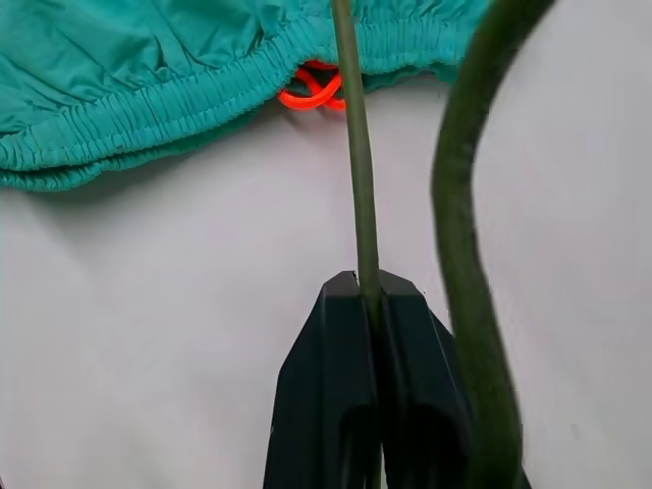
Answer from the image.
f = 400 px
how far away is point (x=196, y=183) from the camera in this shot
The distance between the lens and point (x=196, y=183) is 6.8 in.
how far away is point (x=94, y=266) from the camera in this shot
The distance between the lens and point (x=94, y=266) is 6.3 in.
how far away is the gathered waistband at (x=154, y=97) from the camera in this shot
The distance between the lens and the gathered waistband at (x=154, y=97) is 6.2 in.
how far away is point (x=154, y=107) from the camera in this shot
The distance between the lens and point (x=154, y=107) is 6.2 in.
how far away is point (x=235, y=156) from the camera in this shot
The distance between the lens and point (x=235, y=156) is 7.0 in.
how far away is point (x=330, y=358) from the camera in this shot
The distance between the lens and point (x=330, y=358) is 2.5 in.
